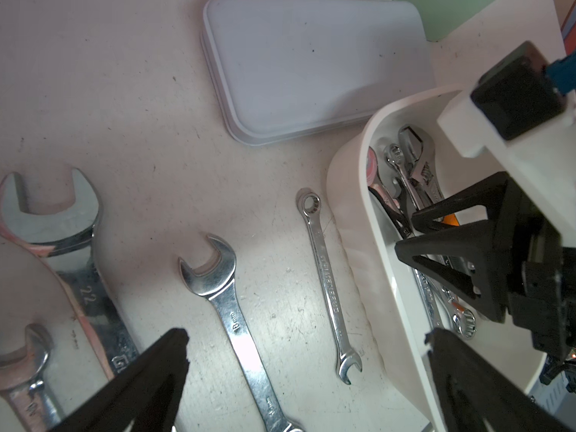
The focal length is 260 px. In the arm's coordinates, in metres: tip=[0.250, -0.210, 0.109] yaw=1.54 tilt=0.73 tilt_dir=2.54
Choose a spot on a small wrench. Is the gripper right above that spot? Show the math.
Small wrench: at (8, 375)
Going straight down, the gripper lands at: (247, 292)
Gap right in the picture ≈ -0.120 m
Gap up in the picture ≈ -0.029 m
Picture right, in the arm's axes = (cos(yaw), sin(yaw)) = (cos(1.54), sin(1.54)) = (0.031, 1.000)
Picture up, in the arm's axes = (-sin(yaw), cos(yaw)) = (-1.000, 0.031)
Move = gap right * picture right + gap up * picture up = -0.120 * (0.031, 1.000) + (-0.029) * (-1.000, 0.031) = (0.025, -0.121) m
Goal = tip + move = (0.250, -0.210) + (0.025, -0.121) = (0.275, -0.331) m
Length of the move = sqrt(0.025^2 + (-0.121)^2) = 0.124 m
Lined up (within 0.02 m)? 0.124 >= 0.02, so no
